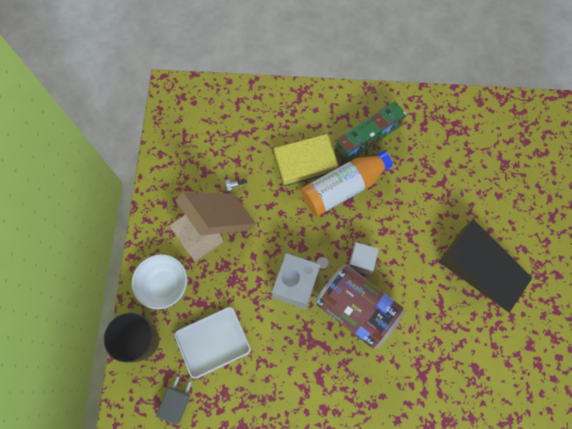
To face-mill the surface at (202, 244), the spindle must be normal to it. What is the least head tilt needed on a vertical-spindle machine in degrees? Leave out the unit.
89
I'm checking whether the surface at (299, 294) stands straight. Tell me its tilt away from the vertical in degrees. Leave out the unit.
90
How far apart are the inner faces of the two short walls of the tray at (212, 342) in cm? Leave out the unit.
9.1
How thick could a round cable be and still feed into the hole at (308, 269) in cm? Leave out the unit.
1.3
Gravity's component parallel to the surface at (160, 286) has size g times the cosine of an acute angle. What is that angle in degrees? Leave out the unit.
90
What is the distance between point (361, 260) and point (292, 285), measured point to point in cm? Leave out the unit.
11.0
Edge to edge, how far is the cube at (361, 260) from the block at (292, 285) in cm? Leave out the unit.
4.6
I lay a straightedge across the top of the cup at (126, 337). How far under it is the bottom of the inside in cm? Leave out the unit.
6.5
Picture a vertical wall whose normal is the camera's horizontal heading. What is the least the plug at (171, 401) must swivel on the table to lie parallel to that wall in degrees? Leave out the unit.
69
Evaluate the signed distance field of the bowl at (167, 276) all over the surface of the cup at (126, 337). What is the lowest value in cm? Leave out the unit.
1.7
